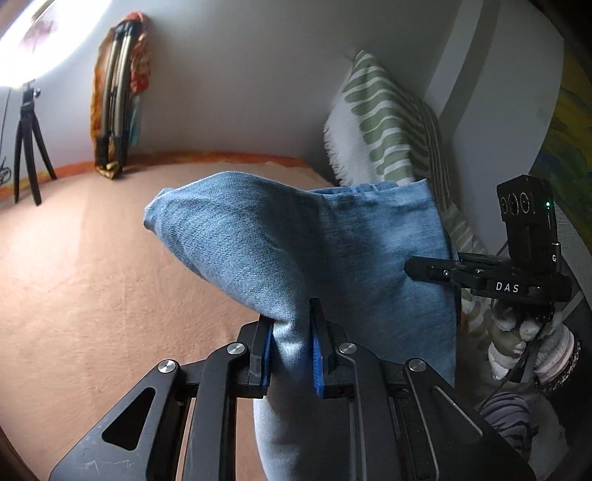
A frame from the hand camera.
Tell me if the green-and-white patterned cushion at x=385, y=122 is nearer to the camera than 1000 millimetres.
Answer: Yes
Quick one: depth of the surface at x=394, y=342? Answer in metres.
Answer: 0.162
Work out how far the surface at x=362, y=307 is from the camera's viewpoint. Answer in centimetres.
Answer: 16.3
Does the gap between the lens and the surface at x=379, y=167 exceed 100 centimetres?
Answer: No
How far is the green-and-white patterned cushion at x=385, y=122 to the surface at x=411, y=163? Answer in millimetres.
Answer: 126
